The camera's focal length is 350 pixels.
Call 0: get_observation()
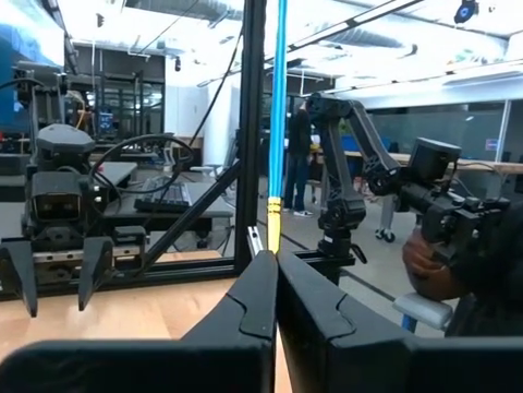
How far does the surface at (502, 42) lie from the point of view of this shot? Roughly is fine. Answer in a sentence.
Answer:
The depth of the surface at (502, 42) is 5.21 m.
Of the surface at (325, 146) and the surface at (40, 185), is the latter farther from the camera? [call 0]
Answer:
No.
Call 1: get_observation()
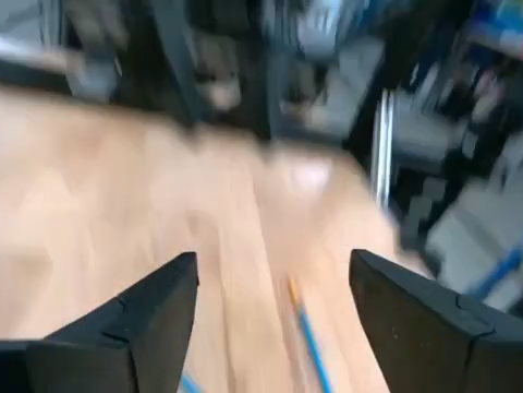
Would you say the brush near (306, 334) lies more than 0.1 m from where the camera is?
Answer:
Yes.
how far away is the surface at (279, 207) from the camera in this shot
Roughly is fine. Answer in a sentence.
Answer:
The range from the camera to the surface at (279, 207) is 0.42 m.
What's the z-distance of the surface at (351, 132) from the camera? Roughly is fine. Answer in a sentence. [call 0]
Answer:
Relative to the camera, the surface at (351, 132) sits at a depth of 0.81 m.
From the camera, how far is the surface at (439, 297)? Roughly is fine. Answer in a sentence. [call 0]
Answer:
The z-distance from the camera to the surface at (439, 297) is 0.76 m.
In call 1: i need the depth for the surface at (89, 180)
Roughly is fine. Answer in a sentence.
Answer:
The depth of the surface at (89, 180) is 0.36 m.
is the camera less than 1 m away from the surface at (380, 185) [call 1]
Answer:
Yes.
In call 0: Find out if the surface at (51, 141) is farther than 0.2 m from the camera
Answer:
Yes.
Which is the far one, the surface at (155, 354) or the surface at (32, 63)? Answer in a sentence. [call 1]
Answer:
Looking at the surface at (155, 354) and the surface at (32, 63), the one further back is the surface at (32, 63).
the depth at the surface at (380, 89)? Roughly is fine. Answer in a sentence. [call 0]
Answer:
The range from the camera to the surface at (380, 89) is 5.83 m.
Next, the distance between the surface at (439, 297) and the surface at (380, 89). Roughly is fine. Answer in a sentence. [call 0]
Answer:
The distance from the surface at (439, 297) to the surface at (380, 89) is 5.64 m.
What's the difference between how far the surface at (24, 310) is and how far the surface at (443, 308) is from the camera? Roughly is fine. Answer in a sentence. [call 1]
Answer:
Compared with the surface at (443, 308), the surface at (24, 310) is farther from the lens by 0.16 m.
